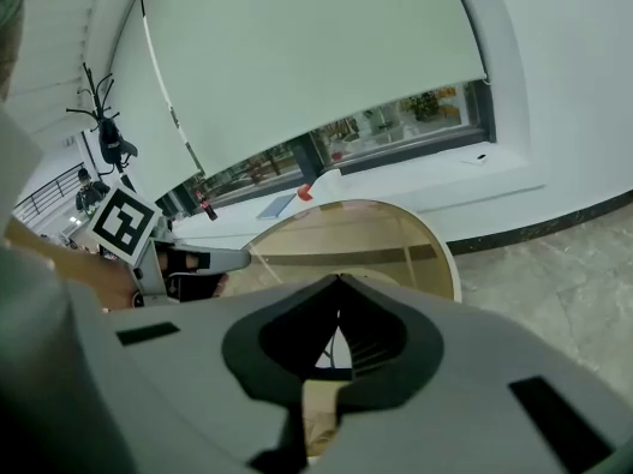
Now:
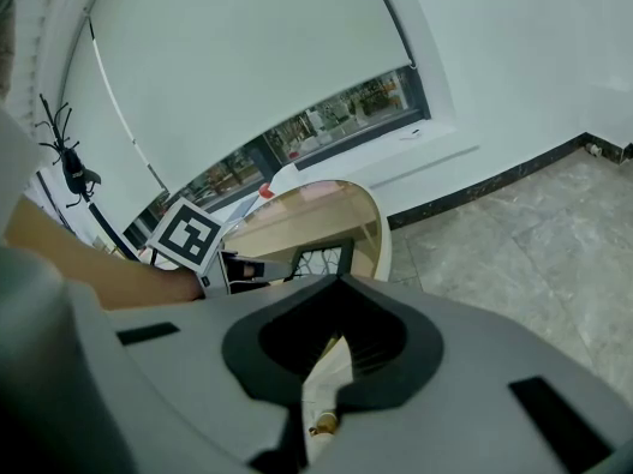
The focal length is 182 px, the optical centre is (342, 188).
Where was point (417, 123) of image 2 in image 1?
[480, 145]
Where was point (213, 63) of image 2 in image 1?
[265, 48]
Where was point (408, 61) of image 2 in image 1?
[483, 75]
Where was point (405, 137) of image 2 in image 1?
[468, 160]
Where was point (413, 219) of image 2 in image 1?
[457, 251]
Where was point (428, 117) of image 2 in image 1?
[493, 140]
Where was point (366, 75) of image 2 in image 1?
[430, 85]
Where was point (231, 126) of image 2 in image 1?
[277, 118]
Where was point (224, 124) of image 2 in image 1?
[270, 115]
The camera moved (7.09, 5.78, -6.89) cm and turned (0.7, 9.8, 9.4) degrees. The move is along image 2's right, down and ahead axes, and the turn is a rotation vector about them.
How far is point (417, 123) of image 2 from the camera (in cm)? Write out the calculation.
In image 1: (480, 145)
Lens distortion: too large to triangulate
Depth ≈ 85.8 cm
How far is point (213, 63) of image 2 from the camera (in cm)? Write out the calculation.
In image 1: (265, 48)
Lens distortion: too large to triangulate
Depth ≈ 65.7 cm
